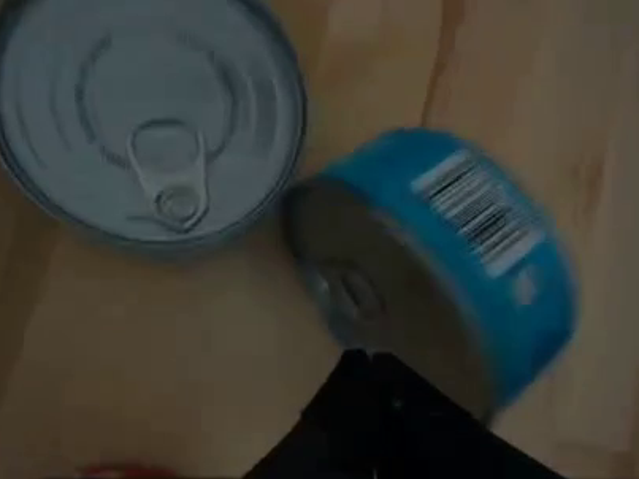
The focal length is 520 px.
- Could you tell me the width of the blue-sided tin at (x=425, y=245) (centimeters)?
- 7.0 centimeters
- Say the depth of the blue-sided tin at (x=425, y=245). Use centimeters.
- 11.1 centimeters
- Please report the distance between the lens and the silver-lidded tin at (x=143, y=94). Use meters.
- 0.140 meters
